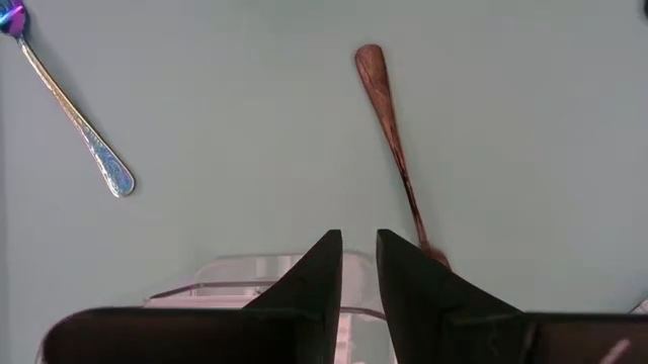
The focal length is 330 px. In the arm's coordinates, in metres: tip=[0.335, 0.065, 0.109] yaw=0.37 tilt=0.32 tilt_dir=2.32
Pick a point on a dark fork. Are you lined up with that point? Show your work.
Dark fork: at (390, 137)
Where the gripper would land: (363, 205)
Error right in the image: about 0.018 m
Error up in the image: about 0.046 m
Image right, in the arm's axes = (cos(yaw), sin(yaw)) = (cos(0.37), sin(0.37)) = (0.932, 0.362)
Image up, in the arm's axes = (-sin(yaw), cos(yaw)) = (-0.362, 0.932)
Move = error right * image right + error up * image up = 0.018 * (0.932, 0.362) + 0.046 * (-0.362, 0.932) = (0.000, 0.049) m
Target = tip + move = (0.335, 0.065) + (0.000, 0.049) = (0.335, 0.114) m
Length of the move = sqrt(0.000^2 + 0.049^2) = 0.049 m
Lined up (within 0.02 m)? 0.049 >= 0.02, so no
